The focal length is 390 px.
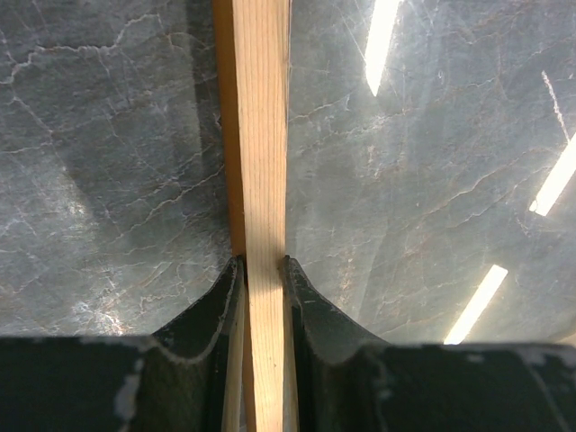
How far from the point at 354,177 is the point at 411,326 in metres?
0.131

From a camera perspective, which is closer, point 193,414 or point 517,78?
point 193,414

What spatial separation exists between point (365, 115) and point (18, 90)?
11.4 cm

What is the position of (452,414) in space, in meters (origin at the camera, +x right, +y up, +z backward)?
(0.013, -0.015, -0.031)

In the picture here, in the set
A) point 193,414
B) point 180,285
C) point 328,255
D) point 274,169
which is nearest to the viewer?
point 193,414

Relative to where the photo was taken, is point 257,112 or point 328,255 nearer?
point 257,112

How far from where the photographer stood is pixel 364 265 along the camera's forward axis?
0.198m

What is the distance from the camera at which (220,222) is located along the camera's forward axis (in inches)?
5.86

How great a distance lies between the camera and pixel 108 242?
5.25 inches

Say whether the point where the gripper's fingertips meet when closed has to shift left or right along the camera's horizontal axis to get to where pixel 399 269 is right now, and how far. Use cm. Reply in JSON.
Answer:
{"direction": "right", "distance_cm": 6.9}

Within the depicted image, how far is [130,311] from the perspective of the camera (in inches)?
6.02

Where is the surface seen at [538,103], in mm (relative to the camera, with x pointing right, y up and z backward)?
(118, 53, -188)

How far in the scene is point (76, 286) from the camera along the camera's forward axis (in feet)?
0.450

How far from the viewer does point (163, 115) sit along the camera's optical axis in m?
0.119

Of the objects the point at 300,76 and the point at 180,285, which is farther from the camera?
the point at 180,285

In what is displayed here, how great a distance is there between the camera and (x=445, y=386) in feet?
0.105

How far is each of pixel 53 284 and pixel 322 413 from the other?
0.383 ft

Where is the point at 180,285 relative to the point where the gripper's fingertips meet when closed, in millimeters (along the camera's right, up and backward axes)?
(-35, -9, -8)

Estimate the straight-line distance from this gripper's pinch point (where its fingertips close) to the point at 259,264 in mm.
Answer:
6

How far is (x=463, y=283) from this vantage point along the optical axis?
24.8cm

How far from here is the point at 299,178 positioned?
153 millimetres

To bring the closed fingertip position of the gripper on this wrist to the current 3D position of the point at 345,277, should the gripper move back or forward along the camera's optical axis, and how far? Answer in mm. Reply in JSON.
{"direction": "forward", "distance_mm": 48}

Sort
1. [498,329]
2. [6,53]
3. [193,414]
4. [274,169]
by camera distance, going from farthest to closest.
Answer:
[498,329] → [274,169] → [6,53] → [193,414]

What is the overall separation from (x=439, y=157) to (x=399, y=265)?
2.44 inches

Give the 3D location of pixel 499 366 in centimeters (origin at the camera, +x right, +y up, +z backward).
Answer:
(1.8, -1.3, -3.3)

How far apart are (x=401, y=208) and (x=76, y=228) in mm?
139

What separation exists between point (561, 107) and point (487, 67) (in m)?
0.063
